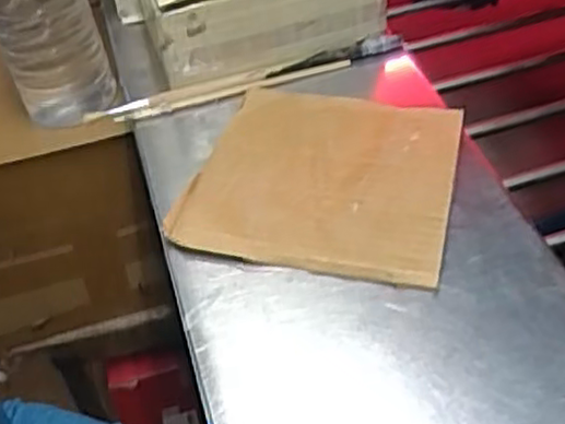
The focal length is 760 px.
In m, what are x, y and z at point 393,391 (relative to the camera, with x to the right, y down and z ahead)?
(0.062, 0.101, 0.436)

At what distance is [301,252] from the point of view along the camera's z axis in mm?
497

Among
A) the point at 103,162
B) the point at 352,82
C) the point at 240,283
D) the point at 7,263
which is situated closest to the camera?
the point at 240,283

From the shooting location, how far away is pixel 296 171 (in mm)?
548

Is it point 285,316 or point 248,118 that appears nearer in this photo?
point 285,316

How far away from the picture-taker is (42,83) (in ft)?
2.319

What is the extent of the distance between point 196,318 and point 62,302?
1.486 feet

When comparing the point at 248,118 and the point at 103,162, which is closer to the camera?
the point at 248,118

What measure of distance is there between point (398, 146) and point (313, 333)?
165mm

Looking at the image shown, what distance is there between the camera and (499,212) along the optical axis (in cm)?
52.2

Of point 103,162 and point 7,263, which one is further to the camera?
point 7,263

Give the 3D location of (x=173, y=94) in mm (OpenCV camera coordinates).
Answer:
(-89, -96, 612)

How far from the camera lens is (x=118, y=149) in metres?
0.728

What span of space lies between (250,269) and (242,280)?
0.010 metres

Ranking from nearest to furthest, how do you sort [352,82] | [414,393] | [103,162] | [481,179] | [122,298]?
[414,393]
[481,179]
[352,82]
[103,162]
[122,298]

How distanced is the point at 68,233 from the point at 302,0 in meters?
0.367

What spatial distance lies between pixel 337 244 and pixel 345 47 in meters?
0.215

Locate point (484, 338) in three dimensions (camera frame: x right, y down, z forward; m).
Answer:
(0.117, 0.073, 0.453)

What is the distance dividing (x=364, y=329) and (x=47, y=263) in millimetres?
476

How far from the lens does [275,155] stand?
0.561 metres

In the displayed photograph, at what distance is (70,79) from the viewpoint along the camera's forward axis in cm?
71.0

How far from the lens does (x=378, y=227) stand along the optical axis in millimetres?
506

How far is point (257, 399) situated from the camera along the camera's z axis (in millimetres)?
443
